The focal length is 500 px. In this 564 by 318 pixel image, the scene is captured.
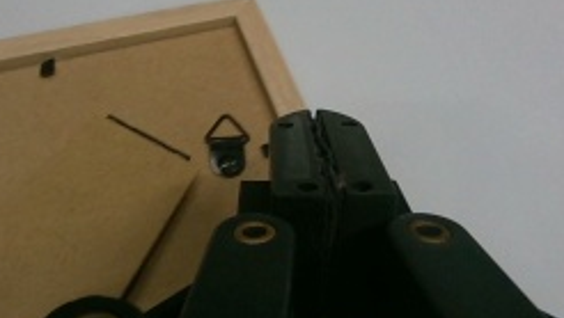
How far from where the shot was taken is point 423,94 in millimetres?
187

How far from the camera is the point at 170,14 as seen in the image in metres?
0.158

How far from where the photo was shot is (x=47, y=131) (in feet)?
0.446

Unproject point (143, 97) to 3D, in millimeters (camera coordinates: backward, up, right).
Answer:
(-144, 18, -41)

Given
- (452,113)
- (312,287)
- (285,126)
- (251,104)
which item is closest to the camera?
(312,287)

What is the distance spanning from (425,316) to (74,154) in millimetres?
102

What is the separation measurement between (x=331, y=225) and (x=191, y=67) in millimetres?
88

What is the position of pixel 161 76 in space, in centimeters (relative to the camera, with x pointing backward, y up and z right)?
(-14.9, 2.5, -3.7)

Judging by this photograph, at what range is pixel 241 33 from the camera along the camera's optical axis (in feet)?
0.517

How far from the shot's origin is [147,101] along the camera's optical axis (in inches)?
5.66

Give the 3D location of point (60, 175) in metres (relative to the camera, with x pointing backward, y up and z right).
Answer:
(-0.127, -0.004, -0.058)

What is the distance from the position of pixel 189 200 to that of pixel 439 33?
0.132m

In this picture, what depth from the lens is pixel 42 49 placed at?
5.75 inches

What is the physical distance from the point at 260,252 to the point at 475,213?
0.377ft

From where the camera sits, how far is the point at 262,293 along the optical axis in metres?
0.061

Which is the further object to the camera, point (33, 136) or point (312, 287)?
point (33, 136)

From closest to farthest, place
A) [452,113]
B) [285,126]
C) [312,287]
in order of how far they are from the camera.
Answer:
[312,287]
[285,126]
[452,113]

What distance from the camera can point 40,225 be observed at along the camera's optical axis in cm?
12.0

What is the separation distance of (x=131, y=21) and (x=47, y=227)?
0.071 m

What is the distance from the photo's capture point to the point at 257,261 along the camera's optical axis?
67mm

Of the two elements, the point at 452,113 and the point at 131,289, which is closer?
the point at 131,289

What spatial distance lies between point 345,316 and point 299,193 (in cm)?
2.2

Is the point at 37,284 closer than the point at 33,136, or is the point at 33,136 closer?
the point at 37,284
